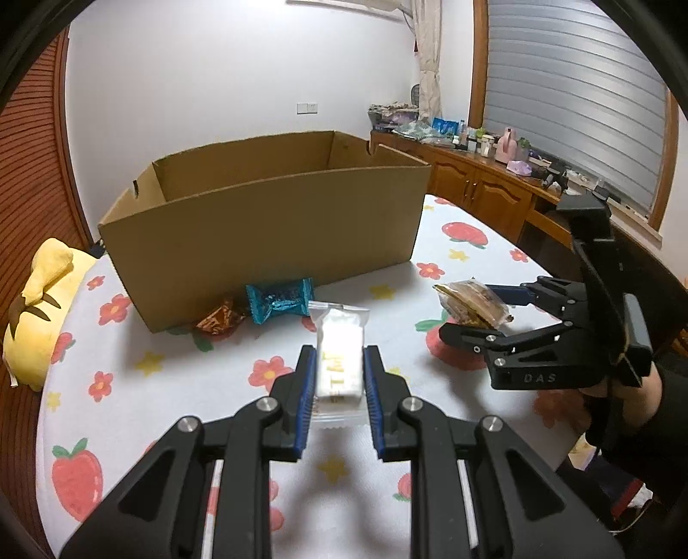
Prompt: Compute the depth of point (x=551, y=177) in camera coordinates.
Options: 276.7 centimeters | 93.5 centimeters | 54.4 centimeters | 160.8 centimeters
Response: 93.5 centimeters

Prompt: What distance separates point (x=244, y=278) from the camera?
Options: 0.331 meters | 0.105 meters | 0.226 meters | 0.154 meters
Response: 0.226 meters

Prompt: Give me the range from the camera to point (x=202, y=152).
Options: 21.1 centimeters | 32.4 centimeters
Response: 32.4 centimeters

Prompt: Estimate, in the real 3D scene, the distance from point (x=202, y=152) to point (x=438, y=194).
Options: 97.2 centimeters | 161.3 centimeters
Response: 161.3 centimeters

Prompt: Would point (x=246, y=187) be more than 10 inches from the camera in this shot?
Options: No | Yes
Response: No

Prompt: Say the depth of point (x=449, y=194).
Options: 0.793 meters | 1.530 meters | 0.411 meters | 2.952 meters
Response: 1.530 meters

